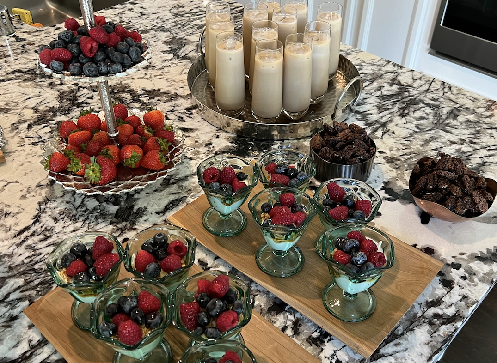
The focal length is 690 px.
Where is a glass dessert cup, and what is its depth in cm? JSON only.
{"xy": [82, 288], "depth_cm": 79.7}
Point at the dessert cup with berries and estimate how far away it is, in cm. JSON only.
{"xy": [85, 269], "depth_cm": 81.6}
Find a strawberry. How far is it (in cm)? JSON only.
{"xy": [100, 171], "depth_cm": 96.2}
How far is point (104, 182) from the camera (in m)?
0.969
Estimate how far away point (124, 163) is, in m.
0.994
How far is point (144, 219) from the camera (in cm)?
98.7
